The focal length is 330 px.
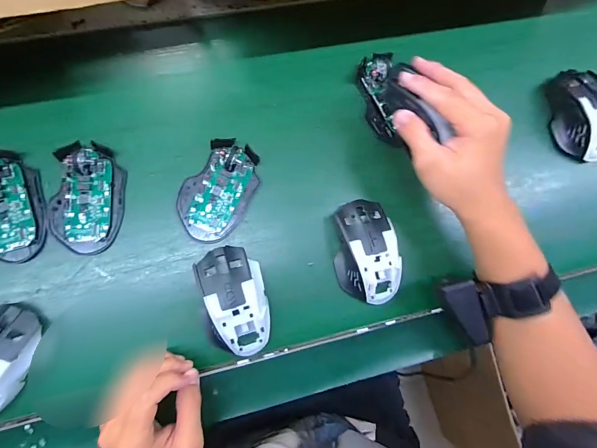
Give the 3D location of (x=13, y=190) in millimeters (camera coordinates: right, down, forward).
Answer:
(-291, -34, 314)

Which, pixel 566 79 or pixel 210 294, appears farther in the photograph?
pixel 566 79

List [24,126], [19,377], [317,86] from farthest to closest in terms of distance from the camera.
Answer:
[317,86] → [24,126] → [19,377]

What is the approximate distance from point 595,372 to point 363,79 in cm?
37.2

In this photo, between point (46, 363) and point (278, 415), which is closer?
point (46, 363)

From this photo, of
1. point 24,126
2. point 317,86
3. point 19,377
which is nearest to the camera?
point 19,377

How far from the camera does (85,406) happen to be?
32.6 centimetres

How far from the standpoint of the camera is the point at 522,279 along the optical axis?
32.3 cm

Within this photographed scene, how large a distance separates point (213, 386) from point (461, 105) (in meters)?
0.37

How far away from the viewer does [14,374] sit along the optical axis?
29.1cm

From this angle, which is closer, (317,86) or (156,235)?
(156,235)

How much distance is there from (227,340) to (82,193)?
0.704ft

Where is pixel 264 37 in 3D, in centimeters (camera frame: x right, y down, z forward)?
(-5.6, -29.7, 52.2)

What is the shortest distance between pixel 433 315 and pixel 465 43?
0.37 metres

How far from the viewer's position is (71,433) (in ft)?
1.04

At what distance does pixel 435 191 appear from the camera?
0.33 meters

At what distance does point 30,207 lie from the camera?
0.32 meters

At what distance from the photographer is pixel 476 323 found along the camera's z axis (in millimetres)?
346

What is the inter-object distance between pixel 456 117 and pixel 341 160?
0.15m

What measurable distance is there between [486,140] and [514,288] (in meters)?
0.14

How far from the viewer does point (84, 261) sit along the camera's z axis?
12.89 inches

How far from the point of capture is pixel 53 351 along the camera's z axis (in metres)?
0.32

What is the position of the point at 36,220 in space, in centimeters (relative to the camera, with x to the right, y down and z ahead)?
(-27.1, -0.3, 31.9)
